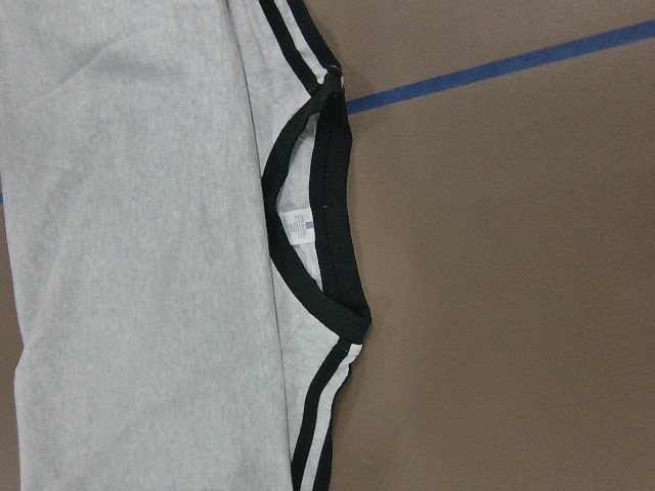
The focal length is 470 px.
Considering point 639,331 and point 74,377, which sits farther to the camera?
point 74,377

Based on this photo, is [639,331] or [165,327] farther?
[165,327]

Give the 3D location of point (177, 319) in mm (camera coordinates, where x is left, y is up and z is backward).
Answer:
(125, -63, -391)

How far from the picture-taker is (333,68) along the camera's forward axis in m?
0.333

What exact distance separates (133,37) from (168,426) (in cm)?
33.3

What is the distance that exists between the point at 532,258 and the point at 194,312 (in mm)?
256

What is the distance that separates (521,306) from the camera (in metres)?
0.298

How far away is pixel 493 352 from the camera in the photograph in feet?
0.996

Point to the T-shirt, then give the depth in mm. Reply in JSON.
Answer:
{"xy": [133, 247], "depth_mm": 407}

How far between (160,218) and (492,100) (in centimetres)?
27.3

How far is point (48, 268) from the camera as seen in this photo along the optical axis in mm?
440

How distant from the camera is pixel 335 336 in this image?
34.0 cm

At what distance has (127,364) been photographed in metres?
0.411

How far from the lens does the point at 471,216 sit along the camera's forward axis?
0.309 m

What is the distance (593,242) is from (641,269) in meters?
0.029

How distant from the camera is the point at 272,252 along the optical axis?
0.358 metres

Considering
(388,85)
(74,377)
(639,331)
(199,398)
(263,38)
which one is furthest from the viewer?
(74,377)

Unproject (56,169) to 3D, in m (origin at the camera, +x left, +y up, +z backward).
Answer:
(0.248, 0.068, -0.431)
